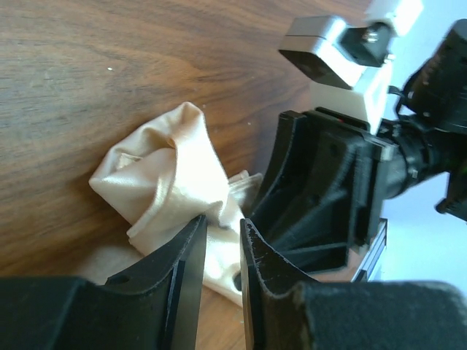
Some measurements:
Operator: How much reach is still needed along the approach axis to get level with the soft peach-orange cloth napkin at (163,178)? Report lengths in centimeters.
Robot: ~0.8 cm.
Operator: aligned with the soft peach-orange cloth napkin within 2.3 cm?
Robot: No.
